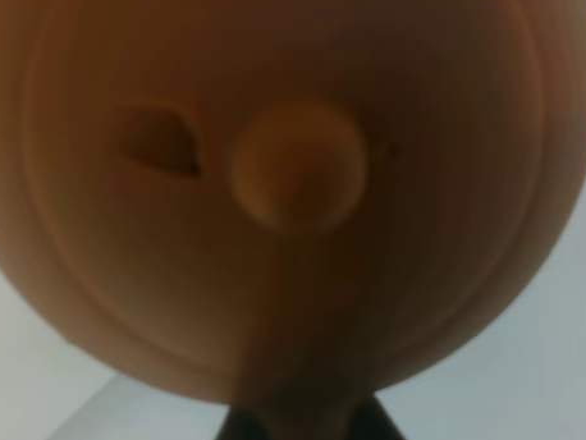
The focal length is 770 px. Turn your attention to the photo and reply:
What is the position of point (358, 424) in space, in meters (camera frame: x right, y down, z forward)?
(0.009, 0.028, 0.105)

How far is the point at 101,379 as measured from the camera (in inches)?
14.71

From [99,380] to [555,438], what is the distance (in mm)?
209

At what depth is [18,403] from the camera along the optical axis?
0.361 m

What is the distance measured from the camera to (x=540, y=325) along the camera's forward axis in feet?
1.026

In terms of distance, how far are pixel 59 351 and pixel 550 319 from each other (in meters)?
0.213

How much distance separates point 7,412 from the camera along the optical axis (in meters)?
0.362

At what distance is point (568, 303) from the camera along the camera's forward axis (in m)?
0.310

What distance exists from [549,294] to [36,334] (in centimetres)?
21.7

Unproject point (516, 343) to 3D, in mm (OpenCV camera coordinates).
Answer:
(91, 50, 317)

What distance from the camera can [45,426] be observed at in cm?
38.3

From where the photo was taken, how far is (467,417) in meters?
0.332

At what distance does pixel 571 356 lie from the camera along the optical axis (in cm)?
31.2

